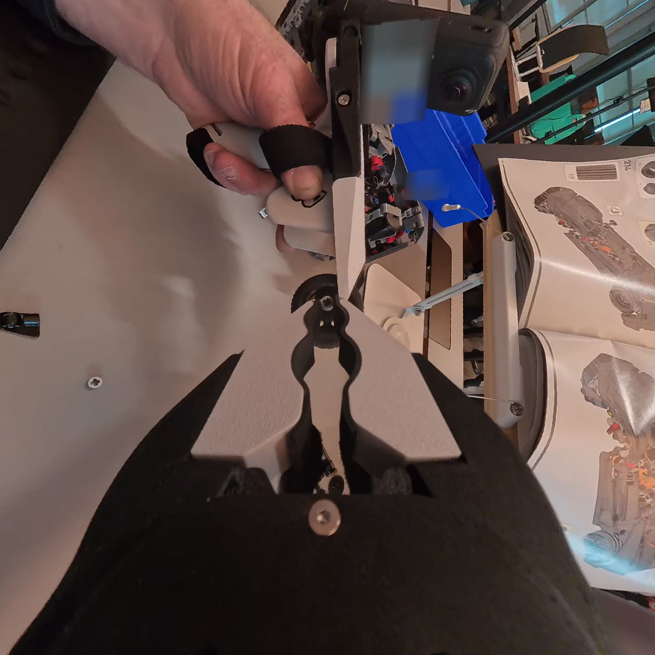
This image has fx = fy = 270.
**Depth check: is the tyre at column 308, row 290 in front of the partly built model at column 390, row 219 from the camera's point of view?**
Yes.

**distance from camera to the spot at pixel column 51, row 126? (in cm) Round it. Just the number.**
18

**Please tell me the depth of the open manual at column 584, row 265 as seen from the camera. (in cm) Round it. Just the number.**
27

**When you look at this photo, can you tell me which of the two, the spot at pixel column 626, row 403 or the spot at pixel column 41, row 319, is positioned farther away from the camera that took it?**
spot at pixel column 626, row 403

